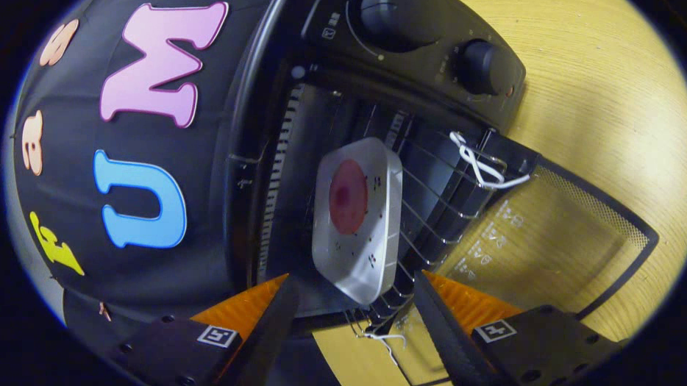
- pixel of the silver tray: (362, 251)
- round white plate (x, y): Not in frame.
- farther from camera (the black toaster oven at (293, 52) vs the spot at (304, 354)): The spot at (304, 354).
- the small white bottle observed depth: Not found.
